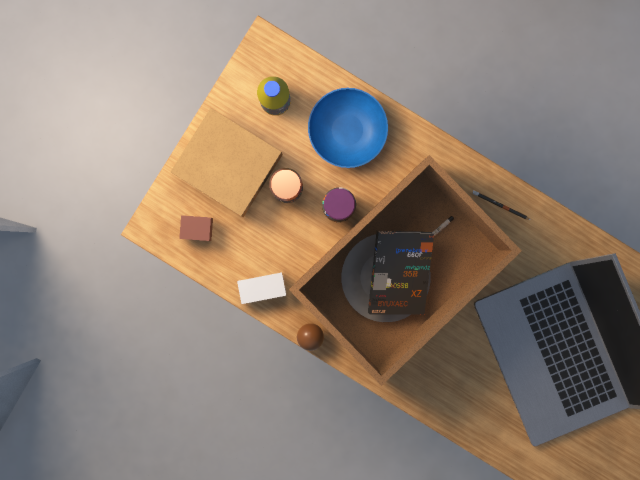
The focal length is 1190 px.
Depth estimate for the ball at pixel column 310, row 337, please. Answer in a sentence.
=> As far as I can tell, the ball at pixel column 310, row 337 is 2.43 m from the camera.
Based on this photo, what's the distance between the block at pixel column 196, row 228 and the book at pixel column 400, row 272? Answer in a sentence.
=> The distance of the block at pixel column 196, row 228 from the book at pixel column 400, row 272 is about 0.43 m.
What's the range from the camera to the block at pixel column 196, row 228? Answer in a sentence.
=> The z-distance from the camera to the block at pixel column 196, row 228 is 2.44 m.
